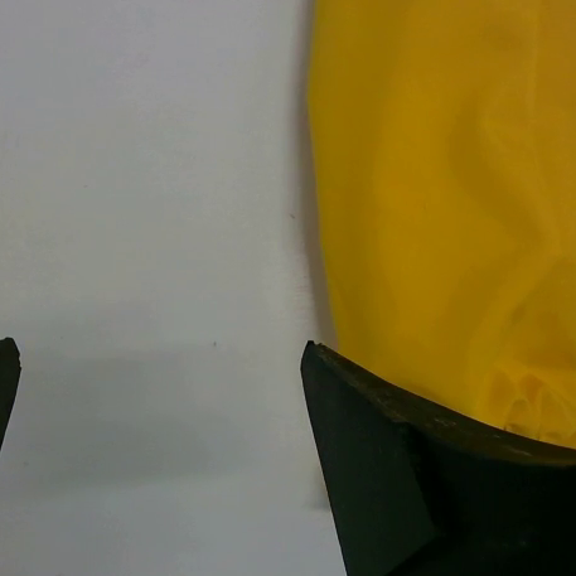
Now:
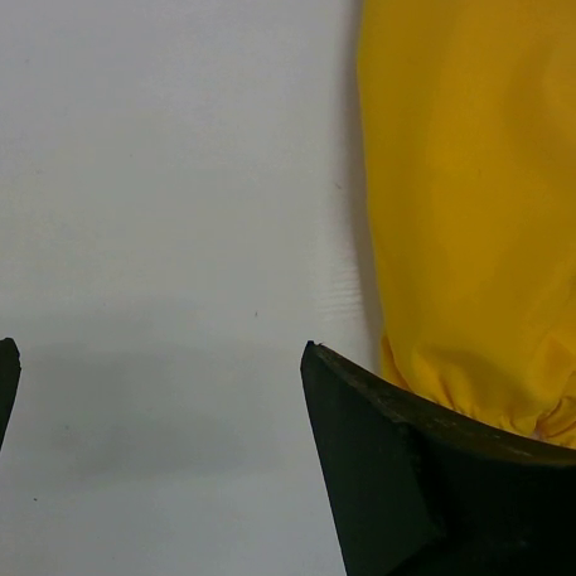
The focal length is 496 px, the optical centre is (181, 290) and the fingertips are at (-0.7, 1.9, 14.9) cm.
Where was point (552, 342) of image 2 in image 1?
[496, 371]
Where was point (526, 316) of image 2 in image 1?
[471, 348]
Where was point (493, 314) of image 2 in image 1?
[441, 345]
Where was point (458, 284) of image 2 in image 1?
[406, 317]
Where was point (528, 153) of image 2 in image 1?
[471, 190]
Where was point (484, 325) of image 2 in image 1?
[433, 356]
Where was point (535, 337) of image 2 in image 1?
[480, 367]
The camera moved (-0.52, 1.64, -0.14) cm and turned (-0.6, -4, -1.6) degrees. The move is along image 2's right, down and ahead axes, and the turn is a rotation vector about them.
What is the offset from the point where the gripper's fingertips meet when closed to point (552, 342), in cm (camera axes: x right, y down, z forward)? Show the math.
In image 1: (496, 371)
Lens distortion: small
With the camera's turn undone = (496, 371) rotated by (0.6, 4, 1.6) degrees = (544, 379)
Parallax in y = 379 - 342 = 37 px
Pixels from centre = 379 - 290 = 89 px
Depth = (focal length · move down - pixels from centre · move ahead) / parallax = (496 · 1.64 - 89 · (-0.14)) / 37 = (813.44 - (-12.46)) / 37 = 825.9 / 37 = 22.3 cm
Right of the camera ≈ 17.0 cm
Down from the camera ≈ 2.4 cm
From the fingertips = (right, down, depth) - fingertips = (17.0, 2.4, 22.3) - (-0.7, 1.9, 14.9) = (17.7, 0.5, 7.4) cm
If I closed now, would that point be between the fingertips? no
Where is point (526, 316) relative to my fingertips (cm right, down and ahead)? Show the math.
In image 1: (471, 348)
Lens distortion: small
With the camera's turn undone = (471, 348) rotated by (0.6, 4, 1.6) degrees = (517, 354)
Parallax in y = 354 - 316 = 38 px
Pixels from centre = 354 - 290 = 64 px
Depth = (focal length · move down - pixels from centre · move ahead) / parallax = (496 · 1.64 - 64 · (-0.14)) / 38 = (813.44 - (-8.96)) / 38 = 822.4 / 38 = 21.6 cm
Right of the camera ≈ 15.2 cm
Down from the camera ≈ 1.2 cm
From the fingertips = (right, down, depth) - fingertips = (15.2, 1.2, 21.6) - (-0.7, 1.9, 14.9) = (15.9, -0.7, 6.7) cm
If I closed now, would that point be between the fingertips? no
